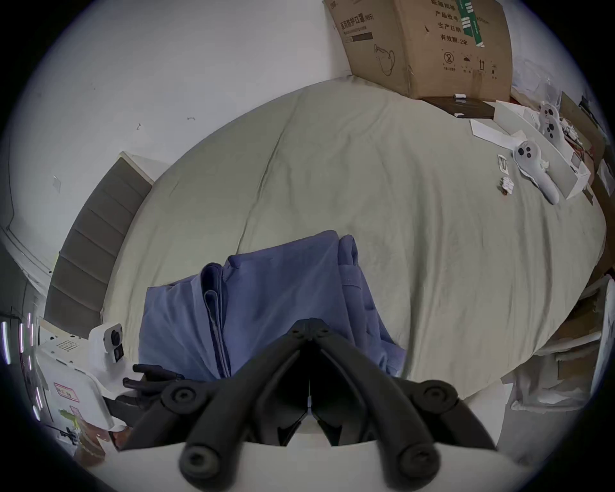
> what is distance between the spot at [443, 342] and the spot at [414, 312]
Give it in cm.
approximately 4.3 centimetres
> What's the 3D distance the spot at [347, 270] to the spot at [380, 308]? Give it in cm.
approximately 5.0 centimetres
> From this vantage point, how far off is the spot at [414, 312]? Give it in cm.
approximately 14.4 centimetres
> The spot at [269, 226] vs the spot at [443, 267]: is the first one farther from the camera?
yep
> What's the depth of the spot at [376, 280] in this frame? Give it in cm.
approximately 17.3 centimetres
